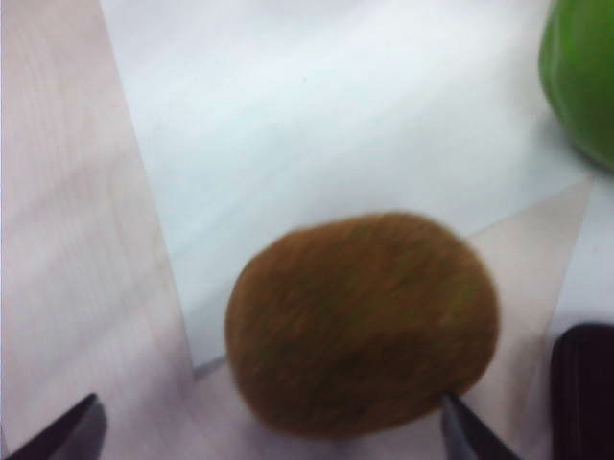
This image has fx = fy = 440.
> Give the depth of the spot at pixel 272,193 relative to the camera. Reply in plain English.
179 mm from the camera.
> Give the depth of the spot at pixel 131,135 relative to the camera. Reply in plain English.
213 mm from the camera.
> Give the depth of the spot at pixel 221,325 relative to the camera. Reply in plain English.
160 mm from the camera.
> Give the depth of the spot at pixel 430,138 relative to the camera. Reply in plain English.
171 mm from the camera.
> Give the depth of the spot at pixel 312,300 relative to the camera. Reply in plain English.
96 mm from the camera.
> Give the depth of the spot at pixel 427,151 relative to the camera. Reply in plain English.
168 mm from the camera.
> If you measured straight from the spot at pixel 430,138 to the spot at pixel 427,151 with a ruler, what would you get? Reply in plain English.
Around 6 mm.
